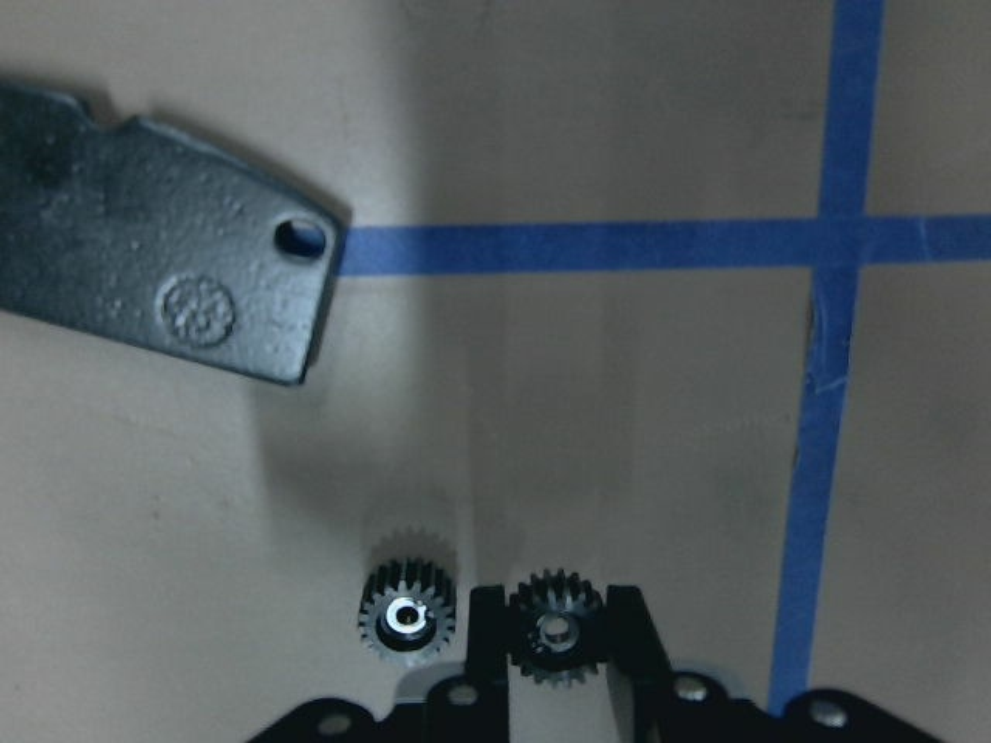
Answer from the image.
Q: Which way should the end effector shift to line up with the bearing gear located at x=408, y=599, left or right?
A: I'd say left.
